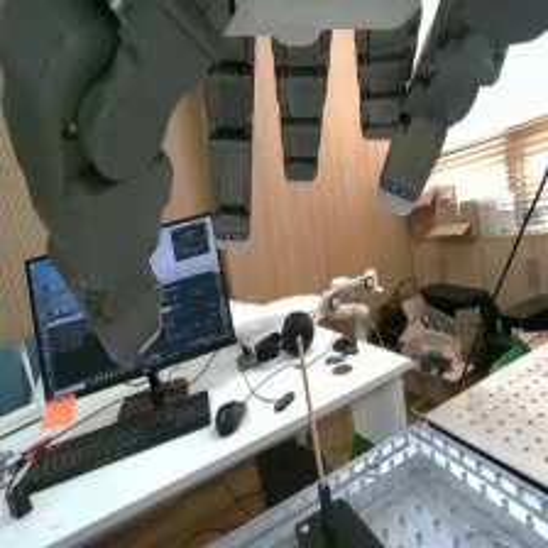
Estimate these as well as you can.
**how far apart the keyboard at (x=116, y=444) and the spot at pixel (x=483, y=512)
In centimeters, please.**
Roughly 78.7 centimetres.

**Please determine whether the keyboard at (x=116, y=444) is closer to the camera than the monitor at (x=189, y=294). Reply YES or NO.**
YES

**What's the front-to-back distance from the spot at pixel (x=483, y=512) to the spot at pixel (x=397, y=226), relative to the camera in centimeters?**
312.1 centimetres behind.

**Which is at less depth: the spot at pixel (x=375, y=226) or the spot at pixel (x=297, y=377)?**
That's the spot at pixel (x=297, y=377).

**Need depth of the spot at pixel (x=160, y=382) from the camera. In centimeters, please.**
111.9 centimetres or so.

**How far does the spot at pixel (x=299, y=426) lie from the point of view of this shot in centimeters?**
Depth: 77.7 centimetres.

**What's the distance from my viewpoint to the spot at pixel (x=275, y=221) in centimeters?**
Its depth is about 284.3 centimetres.

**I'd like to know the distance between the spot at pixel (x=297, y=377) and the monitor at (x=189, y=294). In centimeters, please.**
~38.6 centimetres

